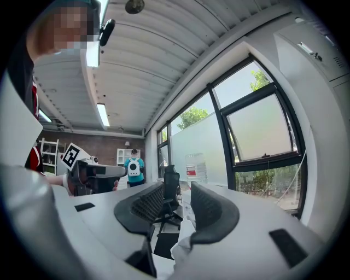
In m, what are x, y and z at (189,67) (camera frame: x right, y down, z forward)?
(0.302, -1.512, 1.374)

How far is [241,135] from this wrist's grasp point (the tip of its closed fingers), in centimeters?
142.9

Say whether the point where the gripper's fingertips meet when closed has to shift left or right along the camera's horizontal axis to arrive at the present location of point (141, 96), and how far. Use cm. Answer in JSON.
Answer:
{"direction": "left", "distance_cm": 94.8}

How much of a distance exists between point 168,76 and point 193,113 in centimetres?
106.0

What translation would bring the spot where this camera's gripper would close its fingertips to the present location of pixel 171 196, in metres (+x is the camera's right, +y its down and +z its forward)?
(-0.068, 0.989, 1.268)

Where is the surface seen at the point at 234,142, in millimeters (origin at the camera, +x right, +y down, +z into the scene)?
(956, 34, 1179)

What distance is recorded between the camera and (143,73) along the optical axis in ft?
4.794

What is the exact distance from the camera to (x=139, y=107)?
2.557 meters

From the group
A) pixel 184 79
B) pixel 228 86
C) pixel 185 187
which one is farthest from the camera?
pixel 185 187

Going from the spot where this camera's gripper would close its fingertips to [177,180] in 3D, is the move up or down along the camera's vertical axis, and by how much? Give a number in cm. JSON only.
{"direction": "down", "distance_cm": 69.9}

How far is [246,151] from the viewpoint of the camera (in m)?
1.039

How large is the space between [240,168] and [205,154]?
75.7 cm

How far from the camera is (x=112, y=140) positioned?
3555 millimetres

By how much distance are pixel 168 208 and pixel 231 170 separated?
3.881 feet

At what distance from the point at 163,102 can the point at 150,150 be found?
2203mm

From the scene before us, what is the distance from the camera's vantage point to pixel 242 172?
0.957 meters

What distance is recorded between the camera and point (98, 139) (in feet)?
10.567

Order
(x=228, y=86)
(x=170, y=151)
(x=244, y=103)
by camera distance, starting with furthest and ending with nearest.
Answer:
(x=170, y=151), (x=228, y=86), (x=244, y=103)

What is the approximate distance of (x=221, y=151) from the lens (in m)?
1.325

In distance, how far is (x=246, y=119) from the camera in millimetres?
1011

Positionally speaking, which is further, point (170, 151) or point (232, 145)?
point (170, 151)

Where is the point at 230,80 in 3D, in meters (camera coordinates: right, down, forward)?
(1.009, -1.097, 1.154)

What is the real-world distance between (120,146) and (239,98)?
4741mm

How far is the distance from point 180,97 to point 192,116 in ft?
1.828

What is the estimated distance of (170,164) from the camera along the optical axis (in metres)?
2.662

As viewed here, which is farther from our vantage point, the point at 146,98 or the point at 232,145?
the point at 146,98
